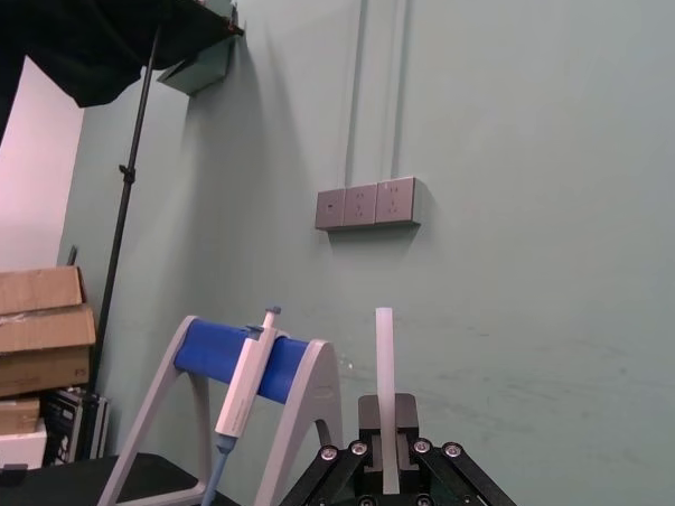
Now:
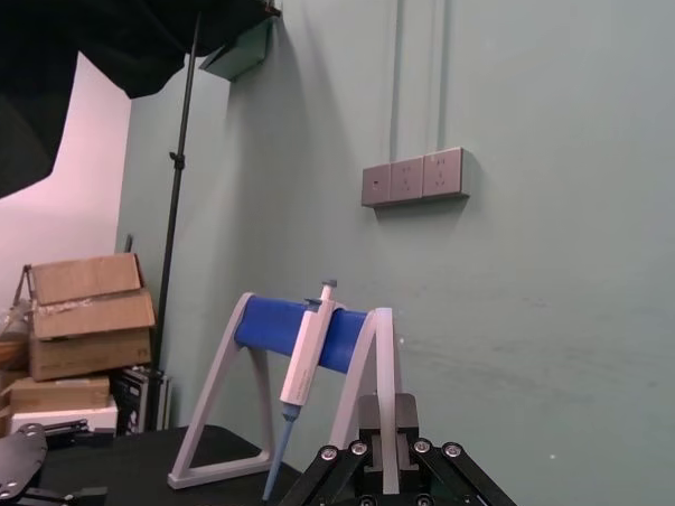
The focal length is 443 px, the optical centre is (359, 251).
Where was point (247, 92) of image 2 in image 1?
[207, 108]
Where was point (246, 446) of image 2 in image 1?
[183, 476]
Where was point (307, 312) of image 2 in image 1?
[248, 340]
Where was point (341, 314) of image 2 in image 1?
[283, 342]
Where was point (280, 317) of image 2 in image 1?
[221, 343]
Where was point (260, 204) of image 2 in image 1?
[213, 221]
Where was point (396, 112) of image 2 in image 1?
[353, 138]
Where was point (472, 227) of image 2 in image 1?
[422, 255]
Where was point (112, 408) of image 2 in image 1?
[41, 433]
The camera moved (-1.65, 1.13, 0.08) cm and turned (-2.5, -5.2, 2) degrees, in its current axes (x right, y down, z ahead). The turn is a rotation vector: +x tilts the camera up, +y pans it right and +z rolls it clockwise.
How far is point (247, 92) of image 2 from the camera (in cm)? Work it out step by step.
Match in image 1: (207, 108)
Lens distortion: small
With the camera's turn undone = (207, 108) rotated by (2.5, 5.2, -2) degrees = (244, 95)
Disparity in x = 244 - 247 = -3 px, too small to triangulate
Depth ≈ 152.9 cm
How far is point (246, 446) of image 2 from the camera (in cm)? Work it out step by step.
Match in image 1: (183, 476)
Lens distortion: small
With the camera's turn undone = (183, 476) rotated by (2.5, 5.2, -2) degrees = (238, 451)
Disparity in x = 238 - 246 = -8 px, too small to triangulate
Depth ≈ 77.7 cm
